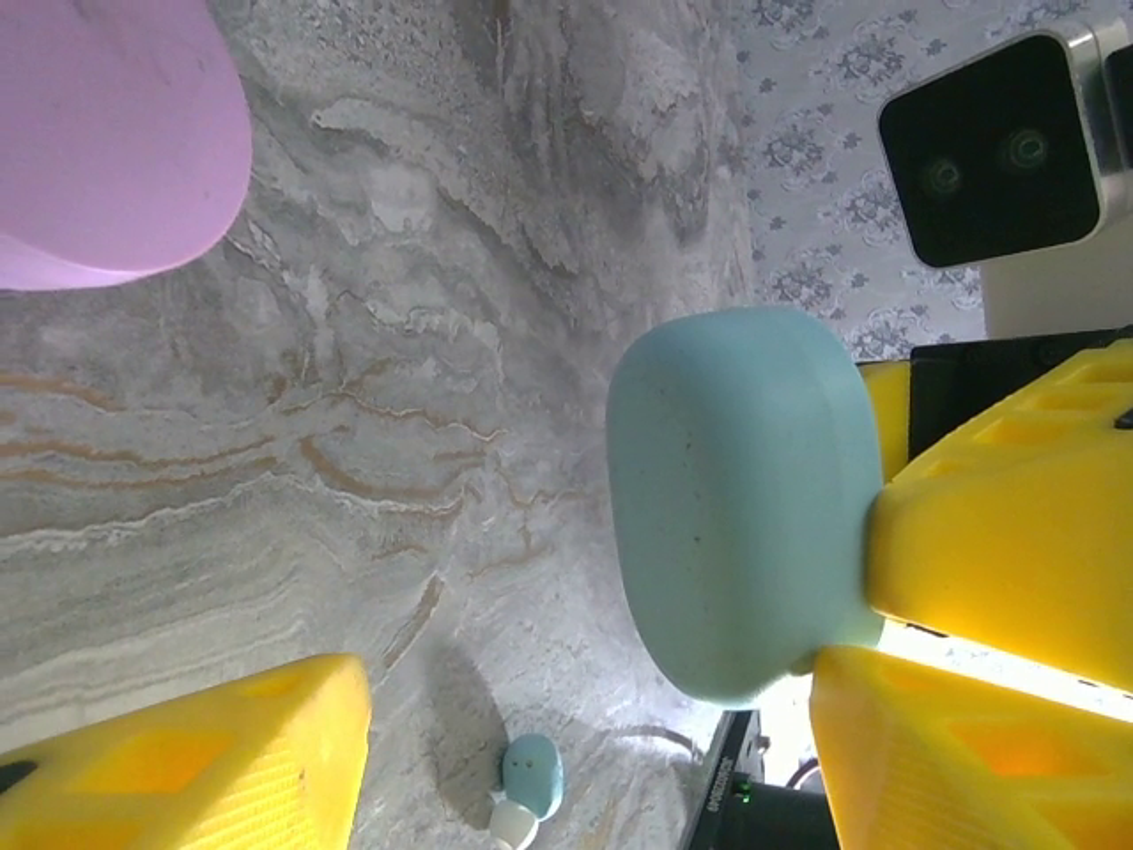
**Question:** What width must the gripper clear to close on the pale teal oval case at x=740, y=429?
(A) 55 mm (B) 38 mm (C) 78 mm
**Answer:** B

**Question:** Where along the depth axis is the pale teal oval case at x=740, y=429, counting from the camera?
(A) 43 mm (B) 88 mm
**Answer:** B

